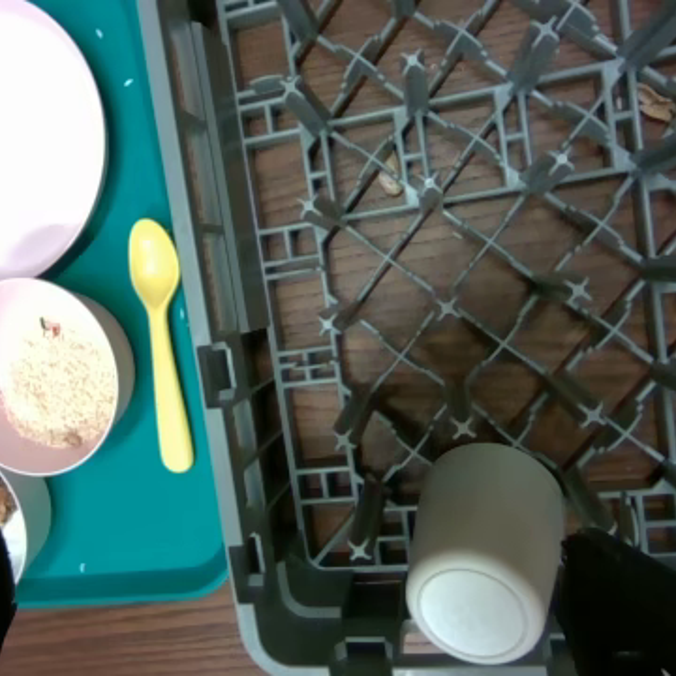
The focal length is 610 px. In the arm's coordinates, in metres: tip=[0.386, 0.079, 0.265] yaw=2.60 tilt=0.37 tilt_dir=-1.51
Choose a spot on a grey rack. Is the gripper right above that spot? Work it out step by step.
Grey rack: pixel (609, 269)
Spot straight below the gripper: (385, 342)
Error right in the image ≈ 0.116 m
Error up in the image ≈ 0.043 m
Image right, in the arm's axes = (cos(yaw), sin(yaw)) = (cos(2.60), sin(2.60)) = (-0.857, 0.516)
Image up, in the arm's axes = (-sin(yaw), cos(yaw)) = (-0.516, -0.857)
Move = error right × image right + error up × image up = 0.116 × (-0.857, 0.516) + 0.043 × (-0.516, -0.857) = (-0.122, 0.023) m
Target = tip + move = (0.386, 0.079) + (-0.122, 0.023) = (0.264, 0.102) m
Distance to move = √((-0.122)² + 0.023²) = 0.124 m
Lined up (within 0.02 m)? 0.124 ≥ 0.02, so no
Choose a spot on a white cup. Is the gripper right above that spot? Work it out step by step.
White cup: pixel (491, 504)
Spot straight below the gripper: (385, 342)
Error right in the image ≈ 0.054 m
Error up in the image ≈ -0.062 m
Image right, in the arm's axes = (cos(yaw), sin(yaw)) = (cos(2.60), sin(2.60)) = (-0.857, 0.516)
Image up, in the arm's axes = (-sin(yaw), cos(yaw)) = (-0.516, -0.857)
Move = error right × image right + error up × image up = 0.054 × (-0.857, 0.516) + (-0.062) × (-0.516, -0.857) = (-0.014, 0.081) m
Target = tip + move = (0.386, 0.079) + (-0.014, 0.081) = (0.372, 0.160) m
Distance to move = √((-0.014)² + 0.081²) = 0.082 m
Lined up (within 0.02 m)? 0.082 ≥ 0.02, so no
